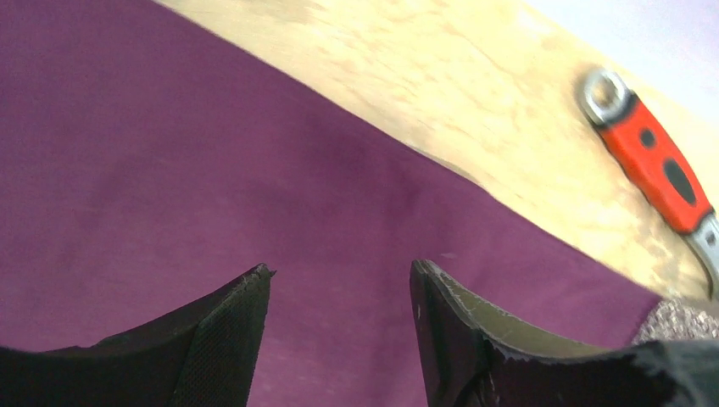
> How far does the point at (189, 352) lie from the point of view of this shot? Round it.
7 cm
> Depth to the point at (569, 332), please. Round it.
24 cm
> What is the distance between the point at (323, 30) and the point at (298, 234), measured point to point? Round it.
11 cm
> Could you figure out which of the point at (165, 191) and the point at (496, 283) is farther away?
The point at (496, 283)
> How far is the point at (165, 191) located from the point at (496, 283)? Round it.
20 cm
